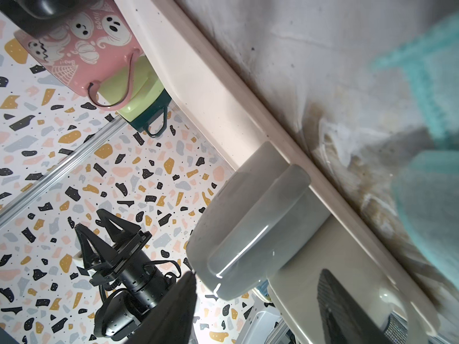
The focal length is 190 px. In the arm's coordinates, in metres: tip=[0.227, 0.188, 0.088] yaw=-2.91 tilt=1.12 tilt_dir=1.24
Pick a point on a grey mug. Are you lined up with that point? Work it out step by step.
Grey mug: pixel (254, 220)
Spot straight below the gripper: (353, 176)
Gap right in the image ≈ -0.020 m
Gap up in the image ≈ -0.010 m
Image right, in the arm's axes = (cos(yaw), sin(yaw)) = (cos(-2.91), sin(-2.91)) = (-0.973, -0.230)
Image up, in the arm's axes = (-sin(yaw), cos(yaw)) = (0.230, -0.973)
Move = gap right × image right + gap up × image up = -0.020 × (-0.973, -0.230) + (-0.010) × (0.230, -0.973) = (0.017, 0.014) m
New position = tip + move = (0.227, 0.188) + (0.017, 0.014) = (0.244, 0.202) m
Length of the move = √(0.017² + 0.014²) = 0.022 m
Lined up (within 0.02 m)? 0.022 ≥ 0.02, so no
